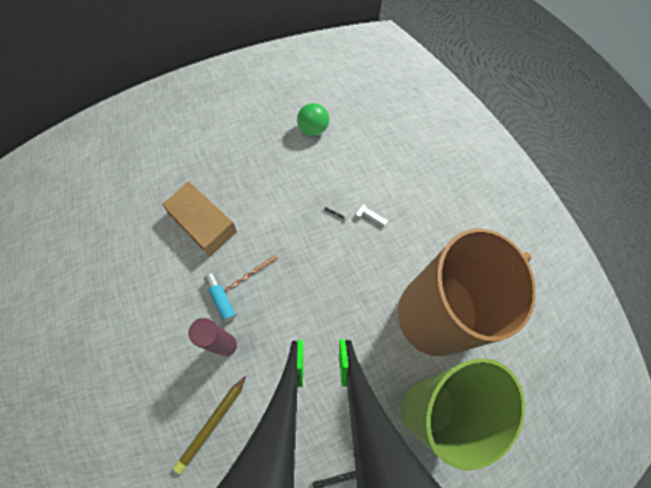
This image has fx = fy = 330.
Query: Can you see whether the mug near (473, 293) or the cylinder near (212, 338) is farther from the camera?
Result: Of the mug near (473, 293) and the cylinder near (212, 338), the one with the larger depth is the mug.
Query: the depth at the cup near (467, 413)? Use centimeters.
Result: The cup near (467, 413) lies at roughly 26.1 cm from the camera.
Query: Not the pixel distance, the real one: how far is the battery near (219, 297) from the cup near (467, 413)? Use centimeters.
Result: distance from the battery near (219, 297) to the cup near (467, 413) is roughly 26.3 cm
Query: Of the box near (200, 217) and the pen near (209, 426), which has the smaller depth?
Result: Looking at the box near (200, 217) and the pen near (209, 426), what sits nearer the lens is the pen.
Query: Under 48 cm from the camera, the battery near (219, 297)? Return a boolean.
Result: True
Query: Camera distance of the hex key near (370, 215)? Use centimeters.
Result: The estimated depth of the hex key near (370, 215) from the camera is 36.4 cm.
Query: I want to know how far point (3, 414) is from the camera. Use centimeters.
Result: The range from the camera to point (3, 414) is 23.0 cm.
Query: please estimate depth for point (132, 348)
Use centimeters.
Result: From the viewpoint of this photo, point (132, 348) is 29.2 cm away.
